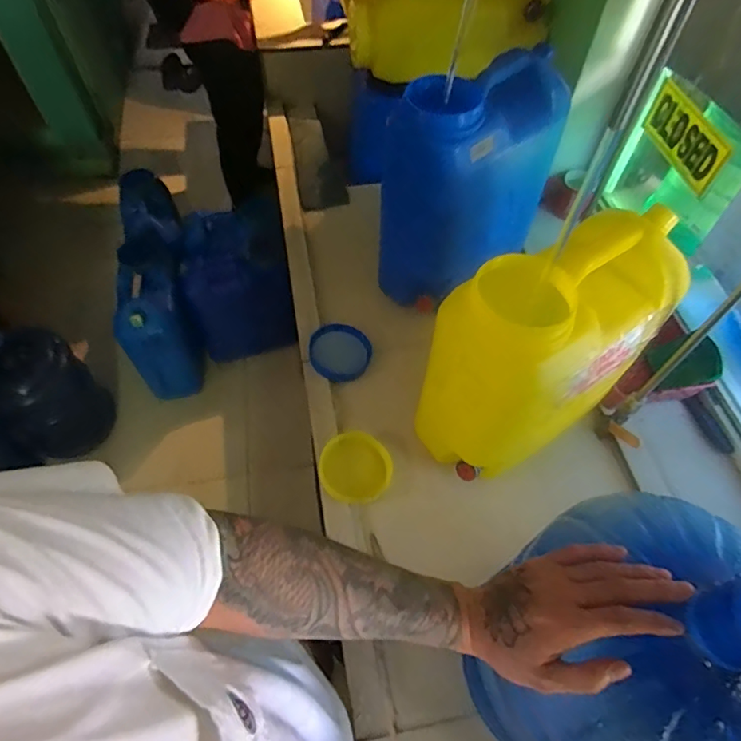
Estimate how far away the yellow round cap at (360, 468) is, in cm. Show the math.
Opposite edges: (317, 468), (393, 468)
Physical size ≈ 12.8 cm
Apparent size = 393 - 317 = 76 px
Focal length ≈ 510 px
Depth = focal length · physical size / apparent size = 510 · 12.8 / 76 = 85.9 cm
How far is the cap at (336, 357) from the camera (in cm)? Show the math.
Opposite edges: (308, 353), (372, 353)
Physical size ≈ 12.4 cm
Apparent size = 372 - 308 = 64 px
Depth = focal length · physical size / apparent size = 510 · 12.4 / 64 = 98.8 cm
